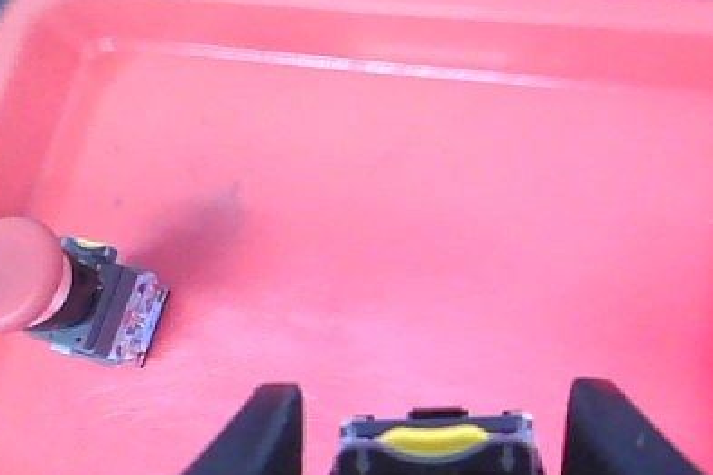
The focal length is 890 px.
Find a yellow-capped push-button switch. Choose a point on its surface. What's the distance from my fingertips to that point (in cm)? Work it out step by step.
Where the fingertips would meet: at (436, 448), depth ≈ 12.0 cm
Yellow-capped push-button switch: at (408, 439), depth ≈ 11.1 cm
Forward = object depth − fingertip depth = 11.1 − 12.0 = -0.9 cm
Right of the fingertips ≈ -0.3 cm
Down from the fingertips ≈ -0.4 cm
Distance = √(forward² + right² + down²) = √((-0.9)² + (-0.3)² + (-0.4)²) = 1.0 cm
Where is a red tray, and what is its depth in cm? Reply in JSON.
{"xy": [405, 192], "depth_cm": 34.9}
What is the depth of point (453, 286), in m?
0.333
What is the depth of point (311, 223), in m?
0.352
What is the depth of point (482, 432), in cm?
11.0
